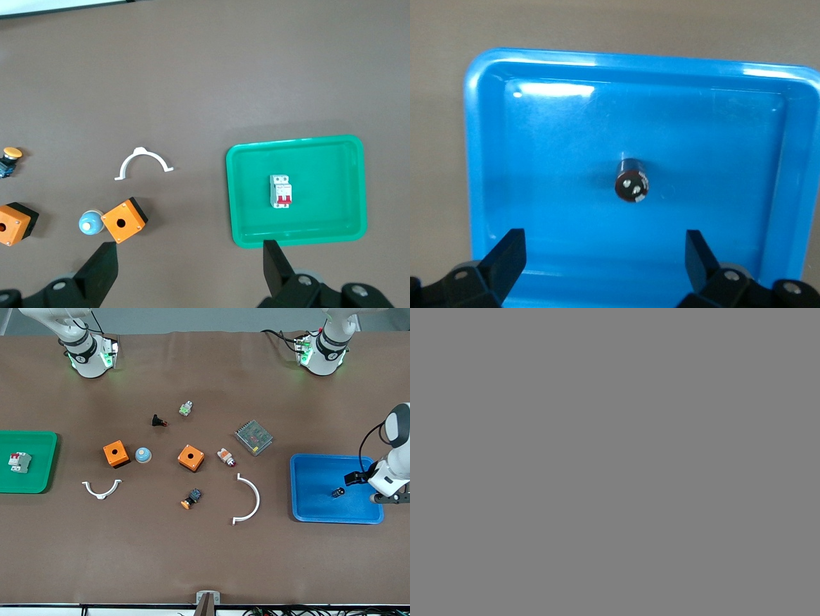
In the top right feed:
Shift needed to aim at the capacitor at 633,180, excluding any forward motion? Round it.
Correction is 2 centimeters to the right and 2 centimeters up.

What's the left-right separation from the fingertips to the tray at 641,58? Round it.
Roughly 3 centimeters to the right.

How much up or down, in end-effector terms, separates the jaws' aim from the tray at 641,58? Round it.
Should be 13 centimeters up.

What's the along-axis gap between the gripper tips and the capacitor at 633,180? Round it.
The capacitor at 633,180: 7 centimeters.

